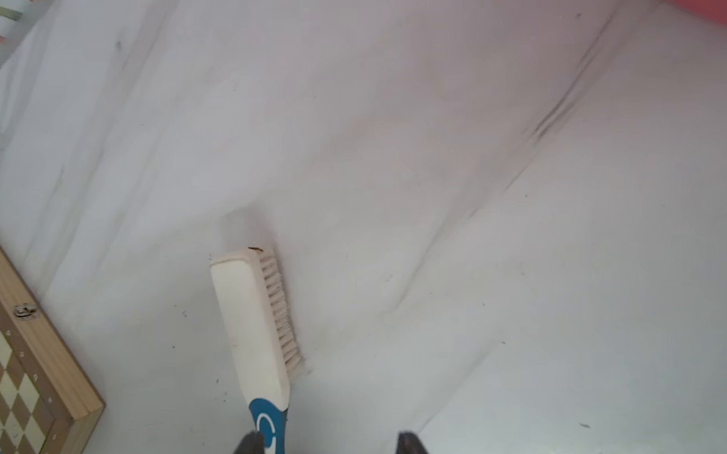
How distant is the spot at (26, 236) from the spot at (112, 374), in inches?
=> 6.5 inches
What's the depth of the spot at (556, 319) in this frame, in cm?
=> 18.7 centimetres
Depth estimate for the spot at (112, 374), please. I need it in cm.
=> 30.5 centimetres
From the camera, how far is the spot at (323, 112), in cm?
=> 22.2 centimetres
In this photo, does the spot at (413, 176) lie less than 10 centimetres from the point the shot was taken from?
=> No
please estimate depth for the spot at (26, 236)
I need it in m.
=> 0.342 metres
